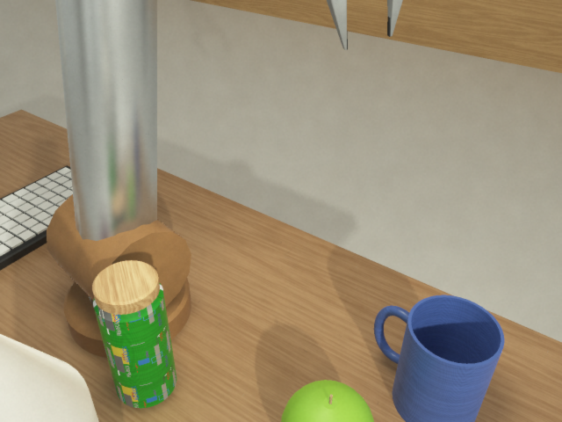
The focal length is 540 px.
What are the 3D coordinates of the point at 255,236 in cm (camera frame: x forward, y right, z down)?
(75.4, -3.5, 3.5)

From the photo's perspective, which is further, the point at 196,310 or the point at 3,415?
the point at 196,310

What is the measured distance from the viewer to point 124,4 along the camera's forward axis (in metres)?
0.421

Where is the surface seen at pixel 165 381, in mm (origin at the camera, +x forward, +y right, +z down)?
(521, -112, 166)

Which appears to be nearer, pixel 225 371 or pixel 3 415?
pixel 3 415

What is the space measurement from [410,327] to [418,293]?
0.633 feet

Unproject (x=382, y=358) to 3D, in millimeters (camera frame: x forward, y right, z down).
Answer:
(585, 110, 160)

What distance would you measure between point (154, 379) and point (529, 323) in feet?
4.281

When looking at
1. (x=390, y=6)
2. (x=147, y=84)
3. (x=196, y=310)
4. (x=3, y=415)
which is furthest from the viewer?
(x=390, y=6)

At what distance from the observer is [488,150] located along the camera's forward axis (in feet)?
7.575

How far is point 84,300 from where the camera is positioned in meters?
0.601

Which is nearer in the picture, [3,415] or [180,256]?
[3,415]

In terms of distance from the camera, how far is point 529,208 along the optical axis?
1962mm

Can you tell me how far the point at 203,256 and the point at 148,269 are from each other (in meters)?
0.241

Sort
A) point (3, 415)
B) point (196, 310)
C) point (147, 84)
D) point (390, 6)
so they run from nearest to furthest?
point (3, 415) < point (147, 84) < point (196, 310) < point (390, 6)

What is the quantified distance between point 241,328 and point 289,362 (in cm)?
7.2

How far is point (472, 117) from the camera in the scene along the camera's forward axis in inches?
101.24

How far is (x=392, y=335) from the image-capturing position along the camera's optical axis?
61.1 centimetres

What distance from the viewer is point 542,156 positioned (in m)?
2.278

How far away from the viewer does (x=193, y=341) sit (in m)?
0.600

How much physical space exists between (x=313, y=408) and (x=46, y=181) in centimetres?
58.3

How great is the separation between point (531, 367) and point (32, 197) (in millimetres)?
697

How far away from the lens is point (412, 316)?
0.497 metres
